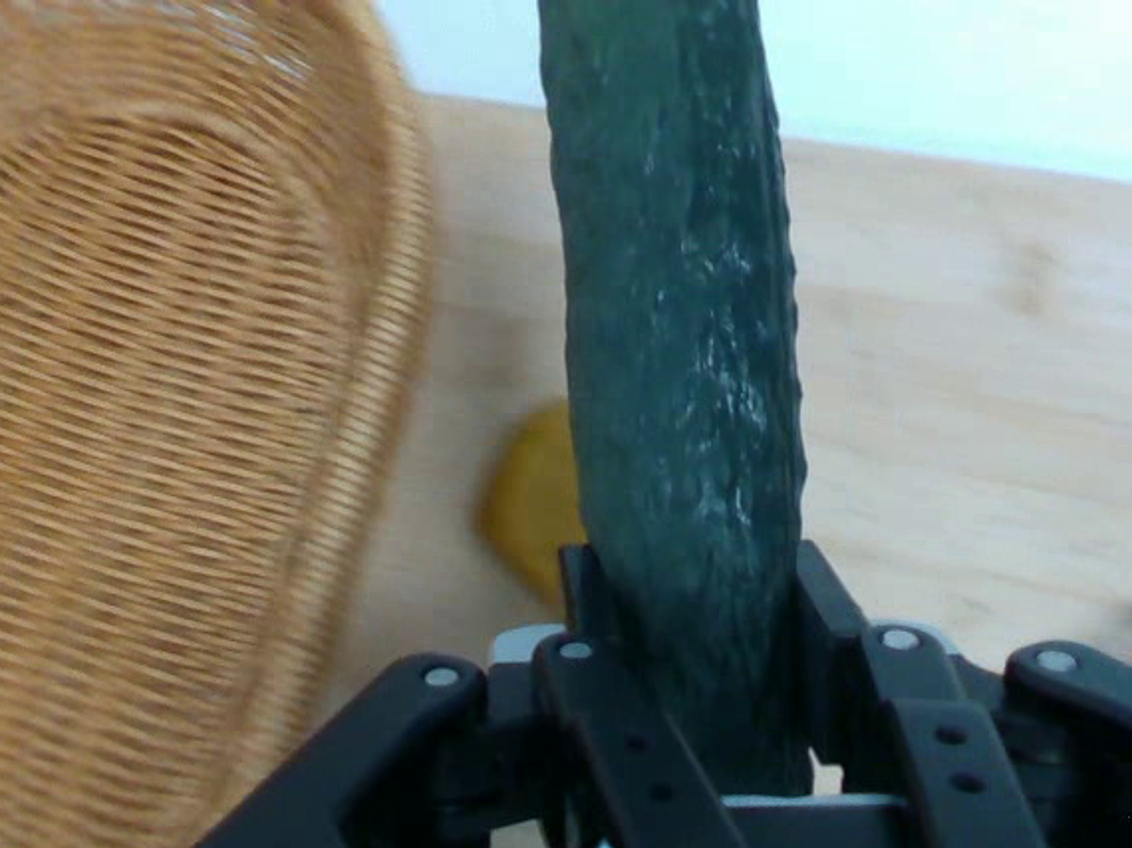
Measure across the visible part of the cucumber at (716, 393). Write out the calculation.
Actual size ≈ 3.3 cm
Endpoints: (571, 405), (798, 387)
Apparent size = √((798 − 571)² + (405 − 387)²) = 228 px
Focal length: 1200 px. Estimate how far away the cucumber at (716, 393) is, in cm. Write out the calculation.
Distance = focal length × actual size / apparent size = 1200 × 3.3 / 228 = 17.4 cm
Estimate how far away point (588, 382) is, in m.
0.17
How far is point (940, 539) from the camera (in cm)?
31.8
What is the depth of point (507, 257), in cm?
36.5
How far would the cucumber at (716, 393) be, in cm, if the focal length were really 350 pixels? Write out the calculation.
Distance = focal length × actual size / apparent size = 350 × 3.3 / 228 = 5.1 cm
